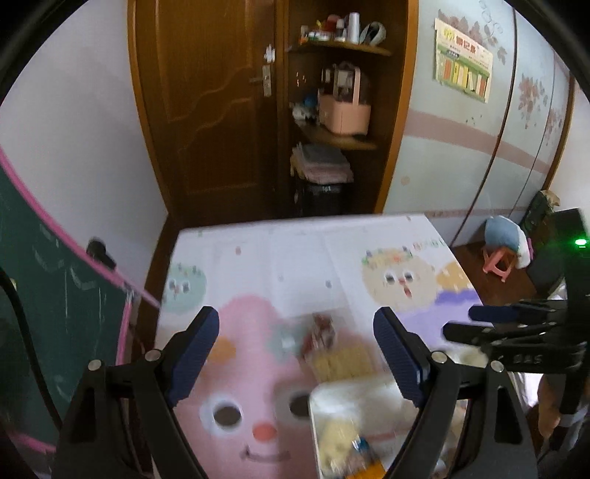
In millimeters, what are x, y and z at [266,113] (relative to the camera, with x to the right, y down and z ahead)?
(-162, -811, 1172)

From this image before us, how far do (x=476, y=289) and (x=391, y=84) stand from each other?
4.490 ft

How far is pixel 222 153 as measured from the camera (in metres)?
1.316

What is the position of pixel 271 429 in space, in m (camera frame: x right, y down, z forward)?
(-0.030, 0.248, 0.239)

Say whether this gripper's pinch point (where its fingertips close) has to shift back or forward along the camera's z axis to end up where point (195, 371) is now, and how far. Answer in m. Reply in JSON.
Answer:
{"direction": "back", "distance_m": 0.049}

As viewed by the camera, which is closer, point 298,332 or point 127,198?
point 298,332

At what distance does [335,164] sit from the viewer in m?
1.153

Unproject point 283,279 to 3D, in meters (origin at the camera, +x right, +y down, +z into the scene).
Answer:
(-0.019, 0.055, 0.421)

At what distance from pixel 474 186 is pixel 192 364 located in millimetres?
1513

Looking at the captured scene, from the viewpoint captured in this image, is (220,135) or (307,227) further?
(220,135)

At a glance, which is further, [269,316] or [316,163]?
[316,163]

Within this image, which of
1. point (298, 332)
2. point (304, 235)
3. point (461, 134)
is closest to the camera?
point (298, 332)

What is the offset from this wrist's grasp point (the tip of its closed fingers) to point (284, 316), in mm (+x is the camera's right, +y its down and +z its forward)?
(-15, 77, 237)

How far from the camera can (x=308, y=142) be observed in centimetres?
128.0

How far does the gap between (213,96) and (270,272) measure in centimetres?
118.2

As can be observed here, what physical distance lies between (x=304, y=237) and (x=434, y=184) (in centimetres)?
88.4

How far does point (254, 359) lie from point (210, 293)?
0.152 metres

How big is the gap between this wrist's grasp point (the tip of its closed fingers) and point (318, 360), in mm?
203

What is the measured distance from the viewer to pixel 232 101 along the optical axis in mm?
1081

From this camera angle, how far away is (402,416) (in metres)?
0.238

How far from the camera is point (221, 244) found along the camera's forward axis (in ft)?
1.577

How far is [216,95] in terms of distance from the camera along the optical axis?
103.0 cm

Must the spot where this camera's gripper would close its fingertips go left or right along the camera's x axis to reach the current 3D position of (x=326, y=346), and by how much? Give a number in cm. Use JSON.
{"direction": "right", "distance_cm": 5.0}

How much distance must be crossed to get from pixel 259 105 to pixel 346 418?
4.666 feet

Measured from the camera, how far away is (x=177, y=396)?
0.208 ft

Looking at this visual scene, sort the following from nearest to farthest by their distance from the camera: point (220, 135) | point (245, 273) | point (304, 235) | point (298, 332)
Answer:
point (298, 332)
point (245, 273)
point (304, 235)
point (220, 135)

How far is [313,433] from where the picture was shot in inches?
6.92
